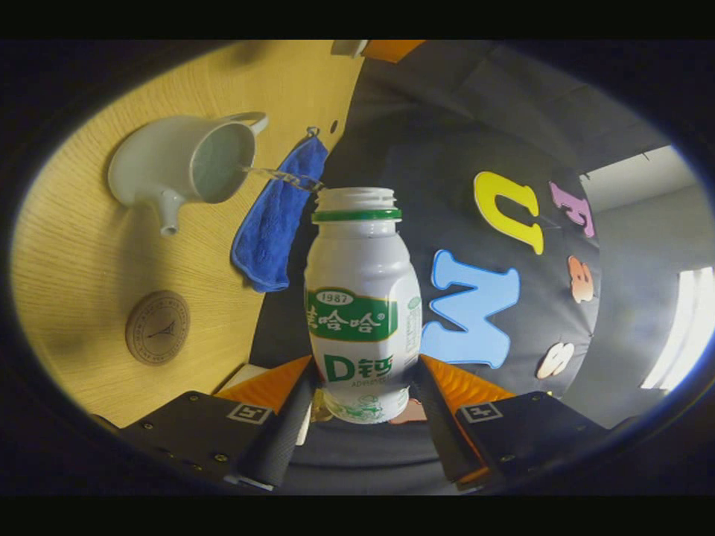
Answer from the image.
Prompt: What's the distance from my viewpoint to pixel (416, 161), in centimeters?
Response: 55.0 centimeters

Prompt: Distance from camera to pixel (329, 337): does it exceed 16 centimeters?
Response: No

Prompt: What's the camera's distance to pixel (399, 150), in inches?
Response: 21.8 inches

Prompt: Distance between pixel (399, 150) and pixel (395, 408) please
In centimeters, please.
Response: 66.4 centimeters

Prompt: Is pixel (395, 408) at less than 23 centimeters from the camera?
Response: Yes

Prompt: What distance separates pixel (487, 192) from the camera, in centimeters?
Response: 54.5 centimeters

